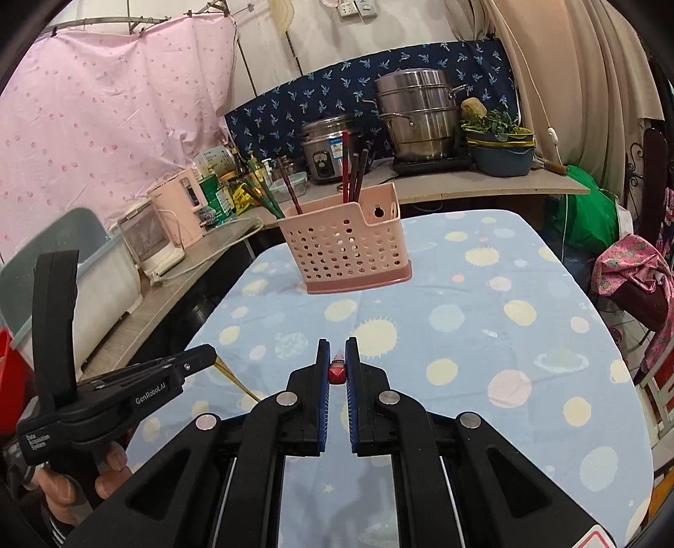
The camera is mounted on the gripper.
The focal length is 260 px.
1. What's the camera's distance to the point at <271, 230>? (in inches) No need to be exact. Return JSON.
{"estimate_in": 36}
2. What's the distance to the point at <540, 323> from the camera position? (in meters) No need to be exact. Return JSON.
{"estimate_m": 0.25}
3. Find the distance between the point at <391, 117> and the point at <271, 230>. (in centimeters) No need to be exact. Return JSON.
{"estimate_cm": 57}
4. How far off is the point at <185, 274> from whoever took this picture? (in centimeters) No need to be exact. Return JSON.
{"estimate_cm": 57}
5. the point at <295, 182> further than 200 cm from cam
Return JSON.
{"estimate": false}
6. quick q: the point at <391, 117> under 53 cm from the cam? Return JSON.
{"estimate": false}
